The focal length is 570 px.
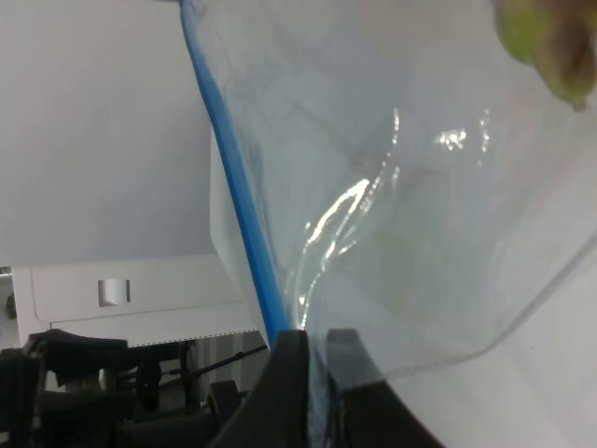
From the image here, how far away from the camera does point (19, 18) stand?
2.338 feet

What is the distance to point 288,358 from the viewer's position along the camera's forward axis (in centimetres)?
10.1

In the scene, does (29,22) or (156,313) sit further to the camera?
(156,313)

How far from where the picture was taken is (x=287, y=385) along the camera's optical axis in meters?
0.093

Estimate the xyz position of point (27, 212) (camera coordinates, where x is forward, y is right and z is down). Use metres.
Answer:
(0.902, -0.429, -0.019)

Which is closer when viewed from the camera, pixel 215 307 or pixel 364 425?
pixel 364 425

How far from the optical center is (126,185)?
0.910 m

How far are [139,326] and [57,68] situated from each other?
0.866m

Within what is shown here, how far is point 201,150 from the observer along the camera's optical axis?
2.953ft

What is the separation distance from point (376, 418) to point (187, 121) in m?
0.817

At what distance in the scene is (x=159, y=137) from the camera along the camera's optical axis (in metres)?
0.863

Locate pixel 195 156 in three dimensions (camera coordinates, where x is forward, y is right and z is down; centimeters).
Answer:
(90.3, -16.7, -10.8)

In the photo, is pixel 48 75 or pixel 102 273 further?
pixel 102 273

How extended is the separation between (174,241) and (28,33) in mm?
421

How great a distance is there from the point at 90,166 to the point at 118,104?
11.8 cm

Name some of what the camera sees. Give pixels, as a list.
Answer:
- blue strip (233, 196)
- clear bag (401, 205)

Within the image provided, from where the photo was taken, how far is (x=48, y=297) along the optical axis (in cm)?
140.6

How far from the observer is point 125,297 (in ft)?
4.844
